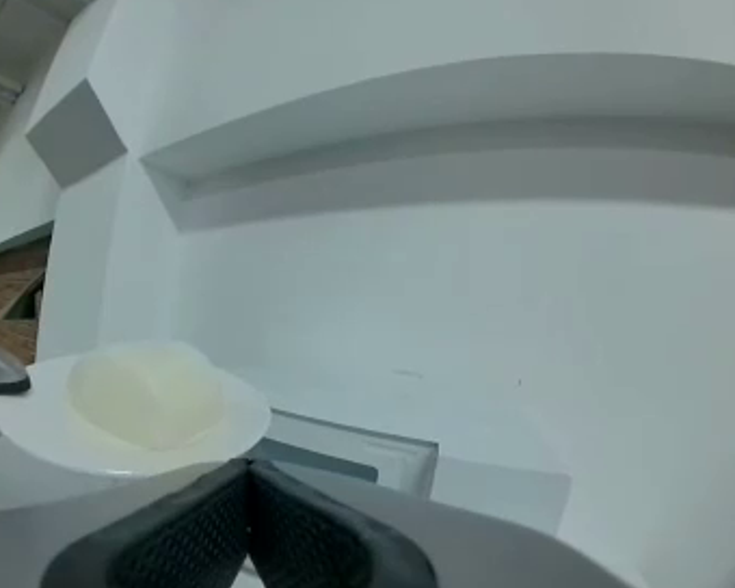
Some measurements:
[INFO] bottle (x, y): not in view
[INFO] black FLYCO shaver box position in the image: not visible
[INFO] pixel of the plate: (217, 431)
